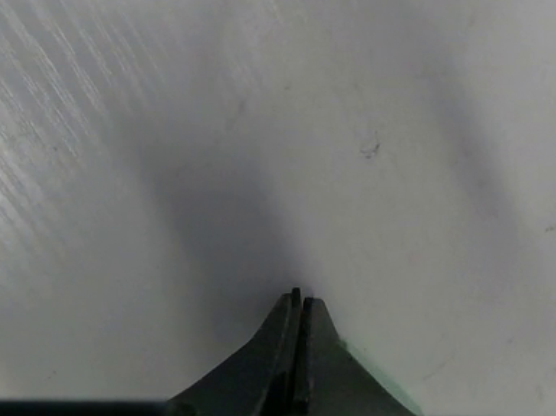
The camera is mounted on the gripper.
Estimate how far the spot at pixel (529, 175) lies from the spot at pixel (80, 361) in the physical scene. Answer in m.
Around 0.131 metres
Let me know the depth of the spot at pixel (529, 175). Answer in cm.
Around 15.6 centimetres
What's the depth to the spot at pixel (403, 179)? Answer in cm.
Around 14.8 centimetres
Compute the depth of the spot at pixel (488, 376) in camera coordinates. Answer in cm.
Around 17.3 centimetres
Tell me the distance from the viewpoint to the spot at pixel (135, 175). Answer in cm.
Around 13.4 centimetres
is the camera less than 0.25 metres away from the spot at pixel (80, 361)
Yes
